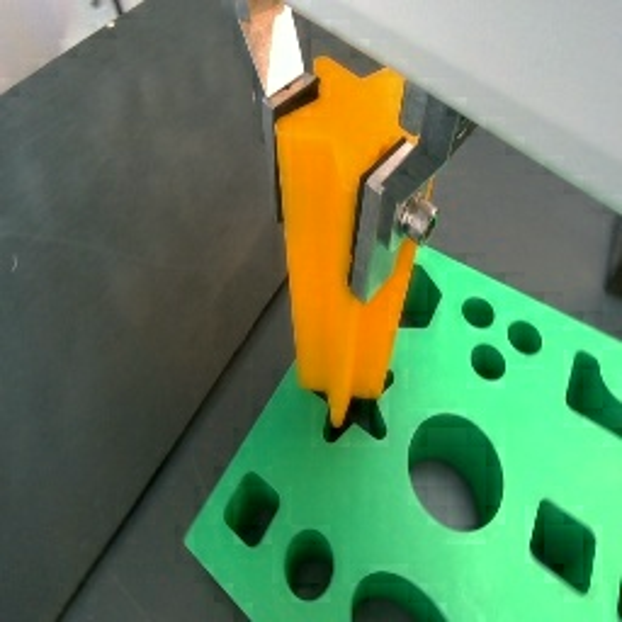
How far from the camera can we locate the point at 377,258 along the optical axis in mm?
121

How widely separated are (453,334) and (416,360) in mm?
33

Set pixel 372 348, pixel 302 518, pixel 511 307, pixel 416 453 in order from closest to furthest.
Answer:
1. pixel 372 348
2. pixel 302 518
3. pixel 416 453
4. pixel 511 307

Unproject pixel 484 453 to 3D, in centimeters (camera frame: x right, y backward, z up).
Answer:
(10.8, -22.7, -6.3)

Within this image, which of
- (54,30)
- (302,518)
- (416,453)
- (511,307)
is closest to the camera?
(302,518)

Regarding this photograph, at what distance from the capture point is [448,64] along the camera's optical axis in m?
0.074

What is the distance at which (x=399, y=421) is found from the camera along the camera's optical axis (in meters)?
0.226

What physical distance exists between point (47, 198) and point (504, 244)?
1.254 ft

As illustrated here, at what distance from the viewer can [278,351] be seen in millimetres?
325

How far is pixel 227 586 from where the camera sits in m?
0.198

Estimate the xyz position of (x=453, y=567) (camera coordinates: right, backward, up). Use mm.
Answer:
(76, -192, -97)

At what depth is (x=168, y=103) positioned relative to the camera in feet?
1.005

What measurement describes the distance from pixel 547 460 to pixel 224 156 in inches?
11.38

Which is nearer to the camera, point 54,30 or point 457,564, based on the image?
point 457,564

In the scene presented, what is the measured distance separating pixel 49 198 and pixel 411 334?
25.5cm

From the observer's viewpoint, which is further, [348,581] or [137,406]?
[137,406]

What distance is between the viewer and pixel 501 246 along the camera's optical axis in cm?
36.4

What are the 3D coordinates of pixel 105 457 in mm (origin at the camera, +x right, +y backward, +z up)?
(-136, -259, -74)

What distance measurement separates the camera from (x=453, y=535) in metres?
0.199

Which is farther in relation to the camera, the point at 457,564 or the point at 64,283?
the point at 64,283

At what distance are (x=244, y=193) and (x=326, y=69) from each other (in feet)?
0.701

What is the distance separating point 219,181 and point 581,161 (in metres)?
0.292

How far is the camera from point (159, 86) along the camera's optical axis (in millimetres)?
303
